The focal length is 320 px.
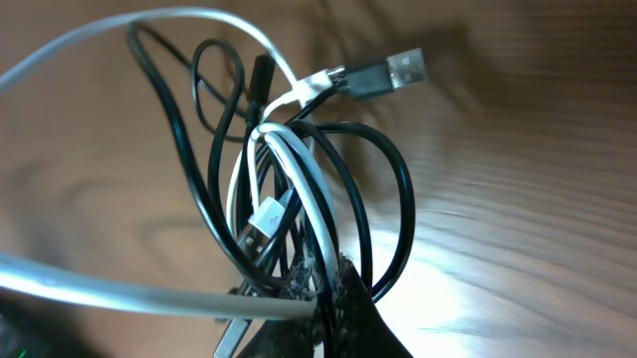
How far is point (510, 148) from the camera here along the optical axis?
0.139 m

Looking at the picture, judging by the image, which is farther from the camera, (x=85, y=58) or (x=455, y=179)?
(x=85, y=58)

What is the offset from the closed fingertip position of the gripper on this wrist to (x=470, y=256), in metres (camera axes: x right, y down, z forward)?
(0.074, 0.003, 0.058)

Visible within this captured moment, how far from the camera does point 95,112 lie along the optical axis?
0.269 meters

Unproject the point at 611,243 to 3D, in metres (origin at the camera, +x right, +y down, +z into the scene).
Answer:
(0.119, 0.026, 0.128)

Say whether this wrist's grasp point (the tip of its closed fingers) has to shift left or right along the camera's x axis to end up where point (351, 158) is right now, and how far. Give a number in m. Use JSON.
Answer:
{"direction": "right", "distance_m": 0.019}

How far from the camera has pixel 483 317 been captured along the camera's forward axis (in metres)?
0.155

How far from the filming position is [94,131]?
0.274 m

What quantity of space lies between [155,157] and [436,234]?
0.668 ft

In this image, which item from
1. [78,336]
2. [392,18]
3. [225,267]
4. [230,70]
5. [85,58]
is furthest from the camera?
[78,336]

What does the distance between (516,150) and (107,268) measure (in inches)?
13.33

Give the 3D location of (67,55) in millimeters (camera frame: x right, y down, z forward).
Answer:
(-213, -105, 274)

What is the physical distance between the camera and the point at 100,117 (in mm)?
267

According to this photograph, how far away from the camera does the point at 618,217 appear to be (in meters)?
0.126

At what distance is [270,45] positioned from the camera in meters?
0.171

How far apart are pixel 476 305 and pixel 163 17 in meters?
0.256

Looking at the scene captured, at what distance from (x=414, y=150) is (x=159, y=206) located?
19.7 centimetres

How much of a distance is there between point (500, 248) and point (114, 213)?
0.291 m

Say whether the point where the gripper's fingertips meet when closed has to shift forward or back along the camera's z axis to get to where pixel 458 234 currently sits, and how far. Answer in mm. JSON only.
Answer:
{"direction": "forward", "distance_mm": 59}

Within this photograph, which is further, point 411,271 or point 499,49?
point 411,271

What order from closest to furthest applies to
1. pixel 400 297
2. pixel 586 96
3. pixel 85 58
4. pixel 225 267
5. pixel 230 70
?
pixel 586 96, pixel 400 297, pixel 230 70, pixel 225 267, pixel 85 58

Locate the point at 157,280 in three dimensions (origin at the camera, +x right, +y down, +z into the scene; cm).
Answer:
(-13.2, 8.7, 26.9)

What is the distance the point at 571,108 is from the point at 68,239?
0.415 m

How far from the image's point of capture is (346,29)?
16.3cm

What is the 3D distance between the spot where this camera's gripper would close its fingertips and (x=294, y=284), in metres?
0.017

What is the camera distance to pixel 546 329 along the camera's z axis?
143mm

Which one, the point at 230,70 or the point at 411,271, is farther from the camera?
the point at 230,70
